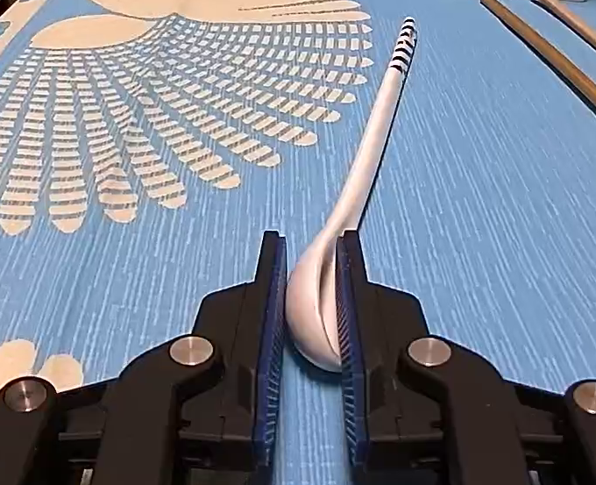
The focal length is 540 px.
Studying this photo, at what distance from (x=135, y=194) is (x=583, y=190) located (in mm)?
143

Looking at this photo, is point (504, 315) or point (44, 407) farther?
point (504, 315)

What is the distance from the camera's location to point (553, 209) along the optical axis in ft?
0.515

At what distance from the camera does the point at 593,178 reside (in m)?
0.166

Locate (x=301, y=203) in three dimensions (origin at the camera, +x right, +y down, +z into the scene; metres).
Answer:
(0.001, -0.012, 0.159)

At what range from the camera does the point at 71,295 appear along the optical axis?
0.415ft

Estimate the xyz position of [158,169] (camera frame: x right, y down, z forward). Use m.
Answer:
(-0.043, -0.021, 0.162)

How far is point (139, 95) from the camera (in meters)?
0.185

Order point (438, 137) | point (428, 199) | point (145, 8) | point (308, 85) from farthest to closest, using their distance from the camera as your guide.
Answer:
1. point (145, 8)
2. point (308, 85)
3. point (438, 137)
4. point (428, 199)

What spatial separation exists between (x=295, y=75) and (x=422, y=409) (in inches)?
6.29

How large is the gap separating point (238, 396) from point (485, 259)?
0.089 m

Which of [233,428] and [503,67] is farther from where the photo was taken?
[503,67]

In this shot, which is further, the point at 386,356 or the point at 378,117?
the point at 378,117

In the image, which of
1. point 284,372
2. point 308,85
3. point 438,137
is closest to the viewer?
point 284,372

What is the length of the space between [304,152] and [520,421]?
119mm

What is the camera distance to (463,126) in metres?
0.188

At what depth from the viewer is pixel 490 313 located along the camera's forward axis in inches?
5.14

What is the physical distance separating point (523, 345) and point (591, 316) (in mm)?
23

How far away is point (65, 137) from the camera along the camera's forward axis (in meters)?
0.166

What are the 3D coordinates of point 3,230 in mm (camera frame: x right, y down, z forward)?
(-82, 1, 135)

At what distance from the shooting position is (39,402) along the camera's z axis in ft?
0.241

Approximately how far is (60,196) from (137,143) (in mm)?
33

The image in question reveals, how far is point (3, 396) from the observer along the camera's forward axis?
0.237 feet
